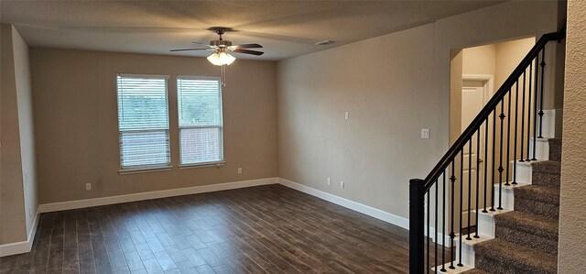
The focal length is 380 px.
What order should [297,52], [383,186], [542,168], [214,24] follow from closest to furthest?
[542,168] → [214,24] → [383,186] → [297,52]

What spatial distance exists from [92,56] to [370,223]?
514 centimetres

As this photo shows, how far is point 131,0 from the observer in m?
3.37

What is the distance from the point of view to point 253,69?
7727mm

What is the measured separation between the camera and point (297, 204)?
6.31 m

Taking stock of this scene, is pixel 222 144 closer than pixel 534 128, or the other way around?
pixel 534 128

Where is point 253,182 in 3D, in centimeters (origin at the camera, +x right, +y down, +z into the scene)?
(-83, 95, 791)

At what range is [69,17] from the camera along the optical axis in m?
4.00

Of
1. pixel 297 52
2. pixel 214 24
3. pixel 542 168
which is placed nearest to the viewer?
pixel 542 168

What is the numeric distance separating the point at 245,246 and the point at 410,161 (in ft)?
7.62

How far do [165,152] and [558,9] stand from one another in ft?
20.0

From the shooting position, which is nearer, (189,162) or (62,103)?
(62,103)

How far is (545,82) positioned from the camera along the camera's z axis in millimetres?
3361

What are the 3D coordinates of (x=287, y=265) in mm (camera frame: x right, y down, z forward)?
(-51, 1299, 3861)

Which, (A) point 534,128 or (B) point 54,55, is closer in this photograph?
(A) point 534,128

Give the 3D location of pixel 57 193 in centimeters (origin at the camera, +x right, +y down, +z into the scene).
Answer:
(-379, 91, 613)

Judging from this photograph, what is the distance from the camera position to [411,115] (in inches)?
190

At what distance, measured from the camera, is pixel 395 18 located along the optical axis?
421 centimetres

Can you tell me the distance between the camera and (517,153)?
15.0 feet

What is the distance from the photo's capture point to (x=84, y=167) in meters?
6.32

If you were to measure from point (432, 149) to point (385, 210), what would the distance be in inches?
47.9

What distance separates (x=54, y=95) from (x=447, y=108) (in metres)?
5.79

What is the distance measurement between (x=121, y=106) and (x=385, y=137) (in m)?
4.45
